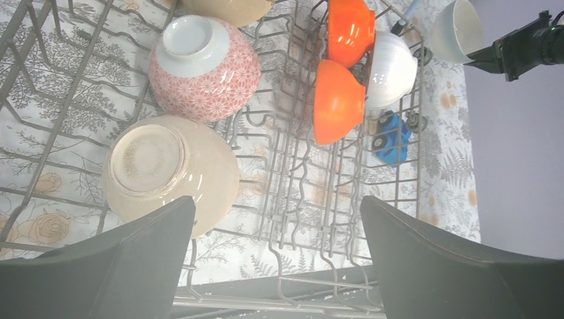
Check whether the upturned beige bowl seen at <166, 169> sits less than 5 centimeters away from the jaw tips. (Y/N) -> N
